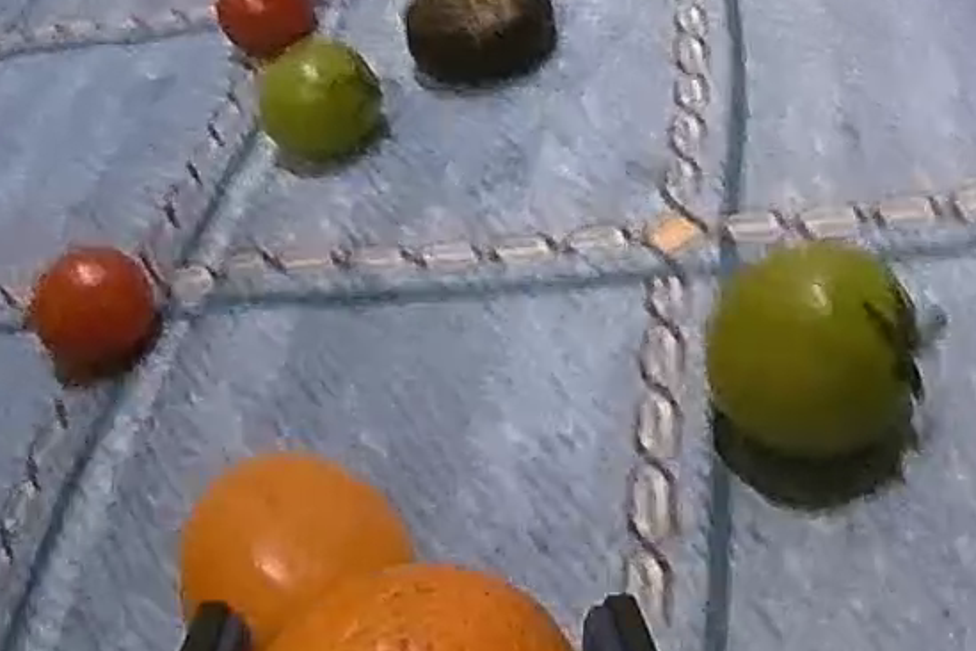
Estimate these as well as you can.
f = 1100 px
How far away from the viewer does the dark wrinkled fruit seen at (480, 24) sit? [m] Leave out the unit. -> 0.256
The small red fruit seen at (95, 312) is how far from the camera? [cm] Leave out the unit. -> 22.5
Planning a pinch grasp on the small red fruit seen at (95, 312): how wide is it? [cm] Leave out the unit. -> 2.8
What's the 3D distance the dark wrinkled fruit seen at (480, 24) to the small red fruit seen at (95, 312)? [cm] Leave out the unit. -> 11.4
